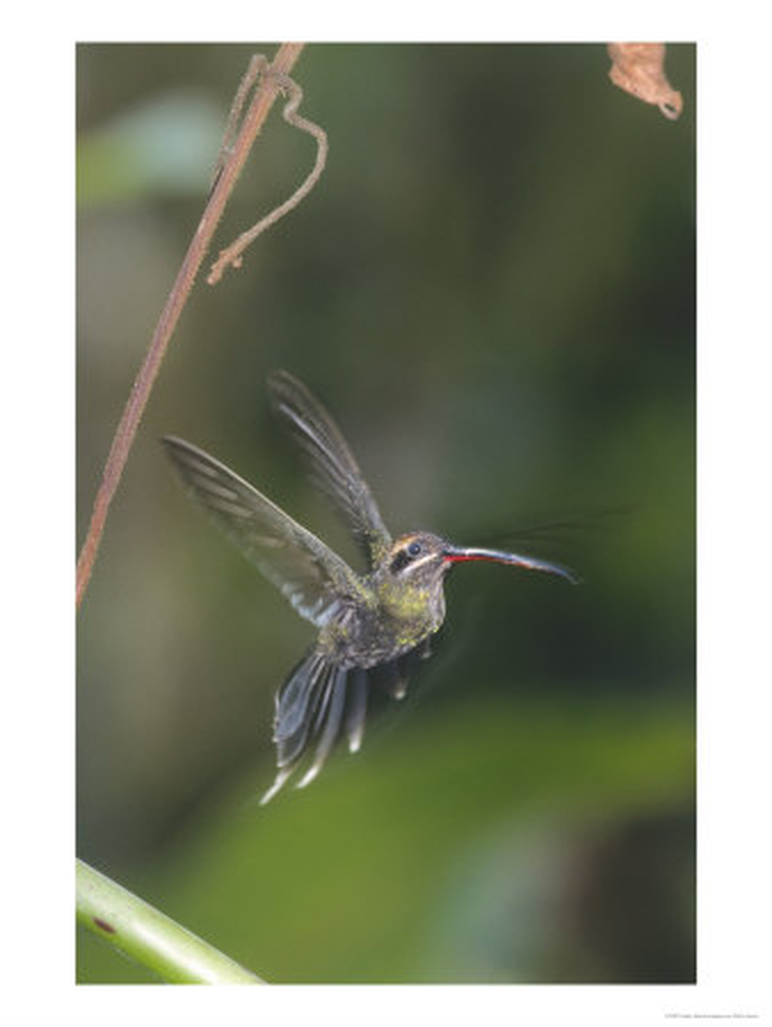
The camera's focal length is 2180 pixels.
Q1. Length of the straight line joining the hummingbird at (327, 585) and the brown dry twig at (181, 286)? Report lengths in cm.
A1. 11.0 centimeters

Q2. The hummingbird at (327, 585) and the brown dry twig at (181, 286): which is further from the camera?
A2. The hummingbird

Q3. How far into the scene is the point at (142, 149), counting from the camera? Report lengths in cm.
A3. 65.7 centimeters

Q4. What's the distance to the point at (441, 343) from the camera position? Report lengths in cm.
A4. 75.1 centimeters

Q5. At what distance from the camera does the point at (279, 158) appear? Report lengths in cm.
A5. 69.8 centimeters

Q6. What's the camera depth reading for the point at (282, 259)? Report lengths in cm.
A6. 74.3 centimeters

